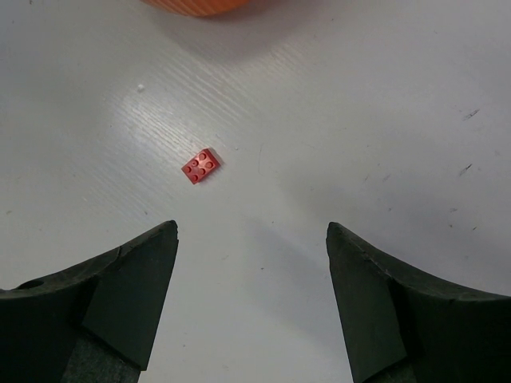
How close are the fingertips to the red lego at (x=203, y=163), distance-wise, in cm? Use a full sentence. From the fingertips, the distance to the red lego at (x=203, y=163) comes to 10.2 cm.
